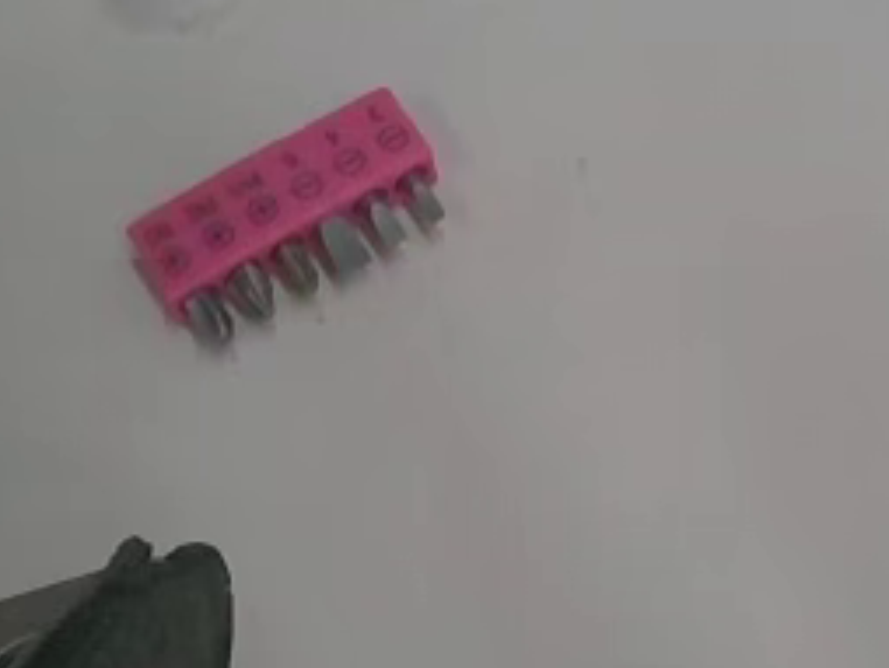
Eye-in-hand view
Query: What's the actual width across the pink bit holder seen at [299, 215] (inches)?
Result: Maybe 0.8 inches.
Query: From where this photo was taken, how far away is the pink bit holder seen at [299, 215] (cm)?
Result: Roughly 20.1 centimeters.
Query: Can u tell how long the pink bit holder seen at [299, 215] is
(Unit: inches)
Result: It measures roughly 1.8 inches.
